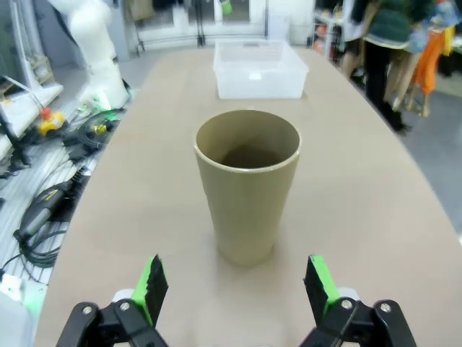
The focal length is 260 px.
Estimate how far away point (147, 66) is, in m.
3.05
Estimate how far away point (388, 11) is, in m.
1.25
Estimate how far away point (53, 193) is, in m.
0.52
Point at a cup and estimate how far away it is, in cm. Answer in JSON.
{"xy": [248, 181], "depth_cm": 18.5}
